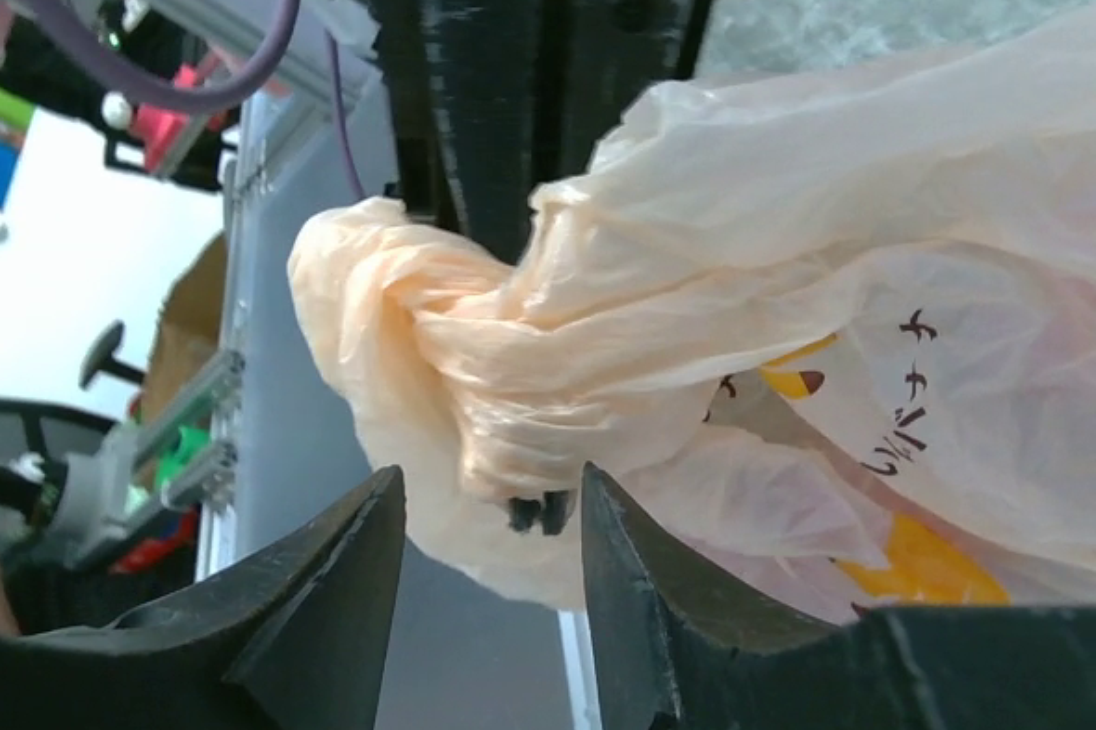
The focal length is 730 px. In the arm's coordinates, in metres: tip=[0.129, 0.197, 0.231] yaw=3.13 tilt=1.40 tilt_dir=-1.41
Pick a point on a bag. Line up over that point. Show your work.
Bag: at (799, 381)
Where the gripper would land: (894, 613)
Error right in the picture ≈ 0.041 m (measured parallel to the ground, though from here the point appears left of the landing spot)
Error up in the picture ≈ 0.032 m
Picture right, in the arm's axes = (cos(yaw), sin(yaw)) = (cos(3.13), sin(3.13)) = (-1.000, 0.012)
Picture up, in the arm's axes = (-sin(yaw), cos(yaw)) = (-0.012, -1.000)
Move = error right * picture right + error up * picture up = 0.041 * (-1.000, 0.012) + 0.032 * (-0.012, -1.000) = (-0.041, -0.032) m
Goal = tip + move = (0.129, 0.197) + (-0.041, -0.032) = (0.088, 0.165) m
Distance to move = sqrt((-0.041)^2 + (-0.032)^2) = 0.052 m
Lined up already (within 0.02 m)? 0.052 >= 0.02, so no
